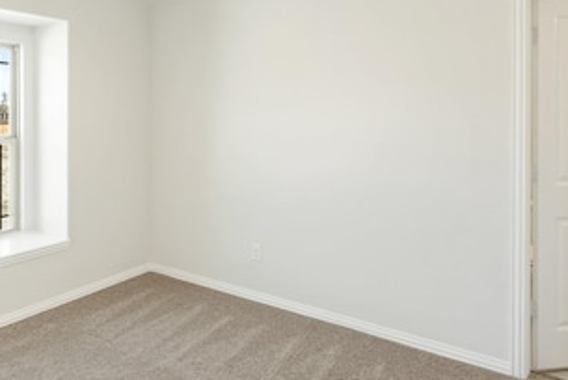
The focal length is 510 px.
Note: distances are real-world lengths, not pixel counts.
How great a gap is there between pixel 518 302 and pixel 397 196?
0.84 metres

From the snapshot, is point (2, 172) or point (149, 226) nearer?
point (2, 172)

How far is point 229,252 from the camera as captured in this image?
427cm

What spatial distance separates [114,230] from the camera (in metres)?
4.28

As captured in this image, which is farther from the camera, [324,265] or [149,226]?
[149,226]

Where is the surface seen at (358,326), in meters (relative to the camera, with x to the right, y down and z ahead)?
(0.45, 0.88, 3.78)

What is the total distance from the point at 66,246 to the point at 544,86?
11.0 feet

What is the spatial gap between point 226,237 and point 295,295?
27.7 inches

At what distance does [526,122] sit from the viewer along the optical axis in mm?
3095

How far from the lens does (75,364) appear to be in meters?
2.99

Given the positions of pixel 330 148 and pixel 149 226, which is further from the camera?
pixel 149 226

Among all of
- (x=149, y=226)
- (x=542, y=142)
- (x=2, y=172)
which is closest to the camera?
(x=542, y=142)

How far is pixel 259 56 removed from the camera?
3.88 meters

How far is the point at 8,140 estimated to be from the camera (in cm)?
378

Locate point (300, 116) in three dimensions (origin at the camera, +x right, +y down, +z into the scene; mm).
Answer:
(102, -550, 3798)

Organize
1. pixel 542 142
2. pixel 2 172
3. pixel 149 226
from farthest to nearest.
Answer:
pixel 149 226 > pixel 2 172 > pixel 542 142

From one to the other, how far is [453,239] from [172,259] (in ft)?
7.61

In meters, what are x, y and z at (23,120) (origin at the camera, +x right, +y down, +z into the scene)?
(-2.13, -0.55, 3.83)

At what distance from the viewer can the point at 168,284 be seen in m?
4.39

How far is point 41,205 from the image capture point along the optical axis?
3986 mm

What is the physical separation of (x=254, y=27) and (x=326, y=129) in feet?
3.22

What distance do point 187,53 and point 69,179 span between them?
1.44 metres

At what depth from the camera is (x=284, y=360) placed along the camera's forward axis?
129 inches
